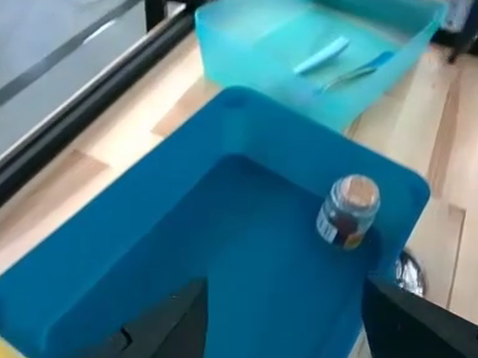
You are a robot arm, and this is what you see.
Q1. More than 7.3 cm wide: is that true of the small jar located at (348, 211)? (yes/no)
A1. no

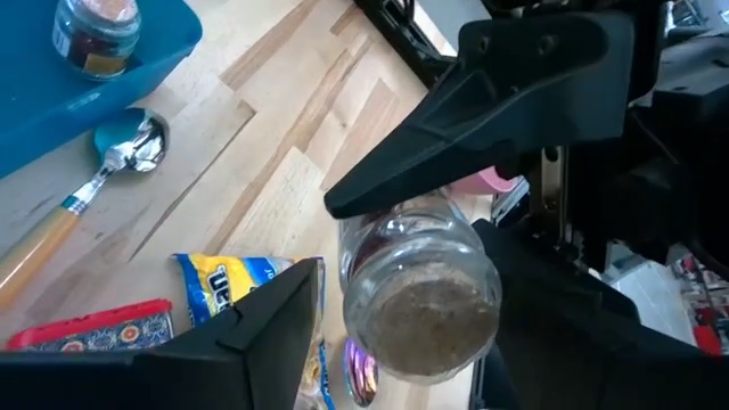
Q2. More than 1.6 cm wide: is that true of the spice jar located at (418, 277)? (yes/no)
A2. yes

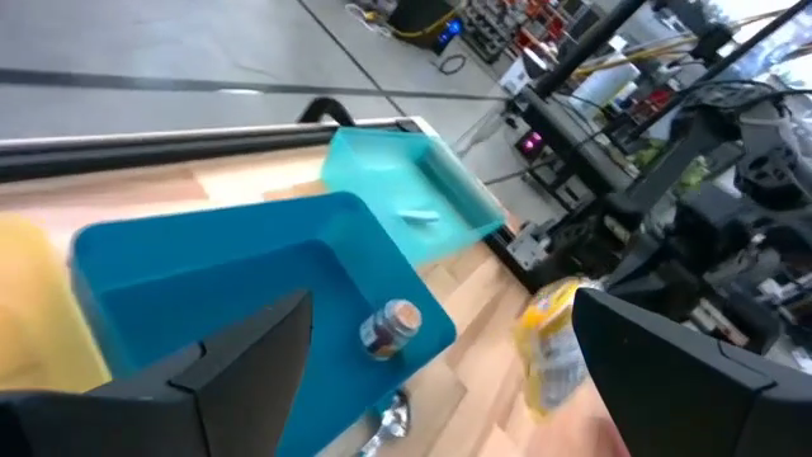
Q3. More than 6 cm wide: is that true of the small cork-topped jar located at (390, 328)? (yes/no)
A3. no

